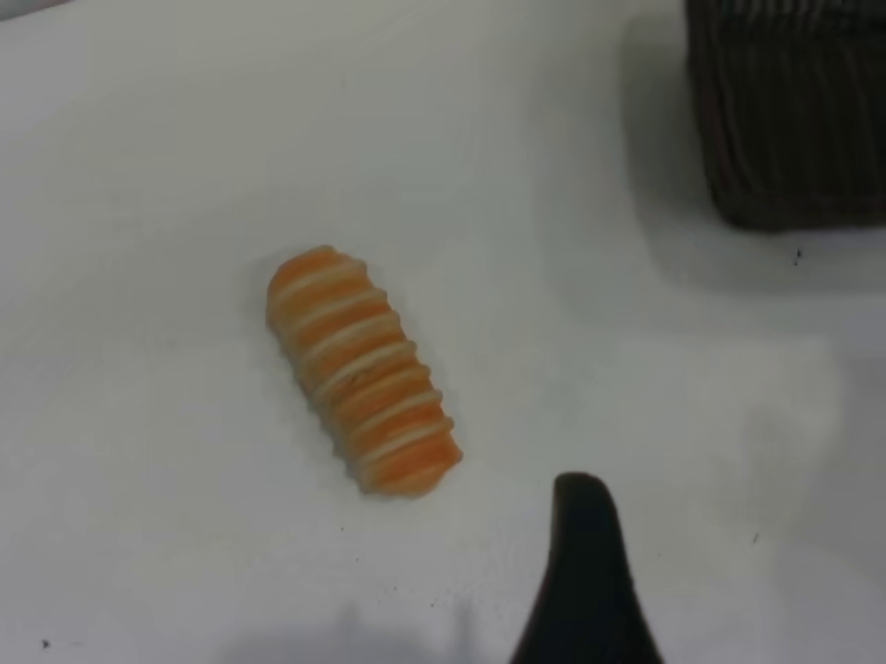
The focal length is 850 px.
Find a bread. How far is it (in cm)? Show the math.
Pixel: (363, 371)
Edge pixels: (292, 257), (431, 488)
Apparent size = sqrt((431 - 292)^2 + (488 - 257)^2) = 270 px
Real size ≈ 14.7 cm
Depth = focal length * real size / apparent size = 850 * 14.7 / 270 = 46.3 cm
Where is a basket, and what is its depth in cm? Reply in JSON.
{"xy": [796, 116], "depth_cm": 55.8}
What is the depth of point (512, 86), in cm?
55.4
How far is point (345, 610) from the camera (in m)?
0.439
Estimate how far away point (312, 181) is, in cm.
51.7
